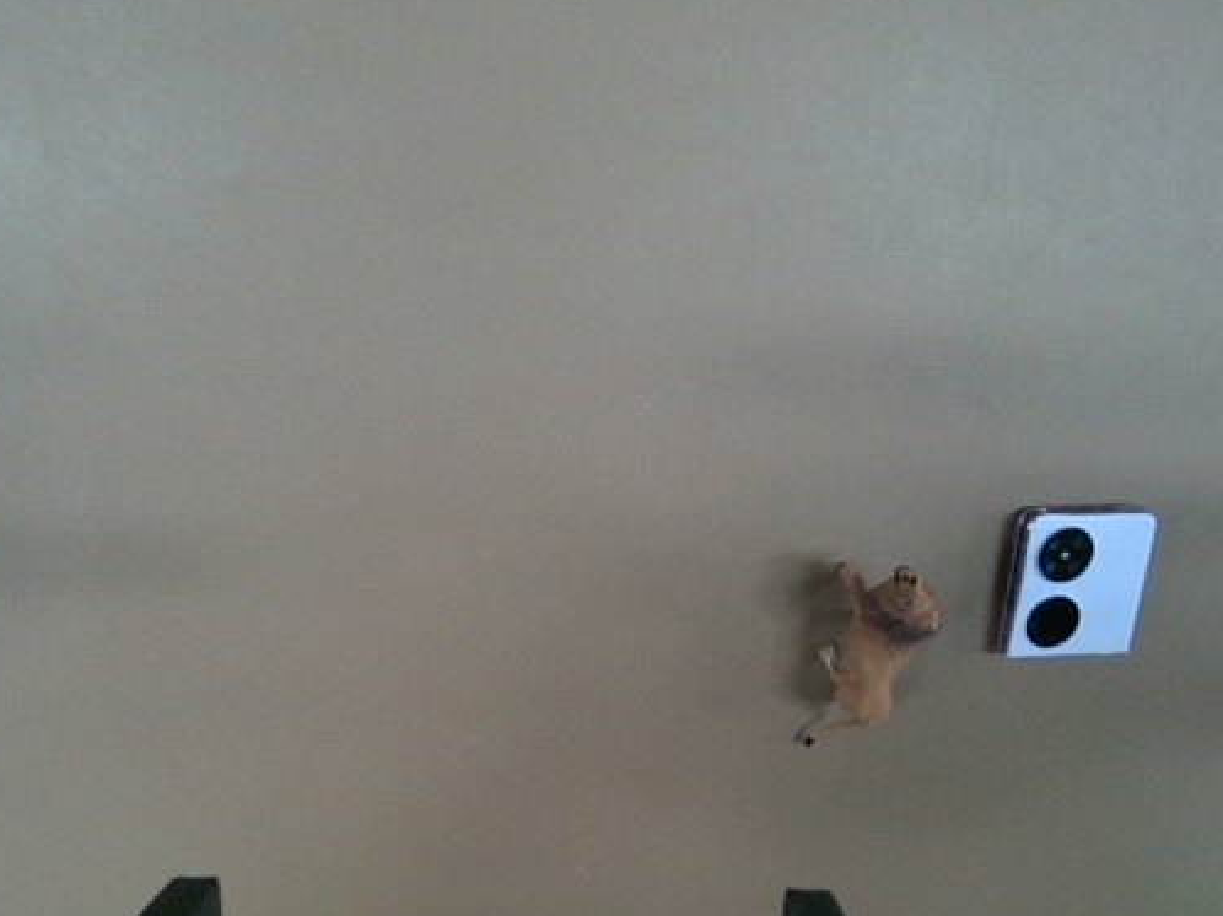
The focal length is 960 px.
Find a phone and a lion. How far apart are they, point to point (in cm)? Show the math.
Phone: pixel (1076, 583), depth ≈ 51.4 cm
Lion: pixel (868, 661), depth ≈ 48.6 cm
Offset in the image plane ≈ 13.0 cm
Depth offset = 51.4 - 48.6 = 2.8 cm
Distance = sqrt(offset in the image plane^2 + depth offset^2) = sqrt(13.0^2 + 2.8^2) = 13.3 cm
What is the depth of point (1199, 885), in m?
0.615
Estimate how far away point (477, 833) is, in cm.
55.8
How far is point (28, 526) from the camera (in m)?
0.476
